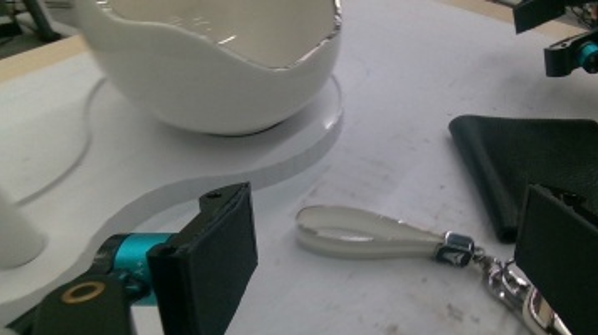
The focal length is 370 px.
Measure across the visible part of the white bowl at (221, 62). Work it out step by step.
Actual span ≈ 11.6 cm
Opposite edges: (101, 67), (332, 67)
Span in the image = 332 − 101 = 231 px
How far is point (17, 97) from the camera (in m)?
0.25
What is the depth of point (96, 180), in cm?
19.0
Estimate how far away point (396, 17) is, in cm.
41.1
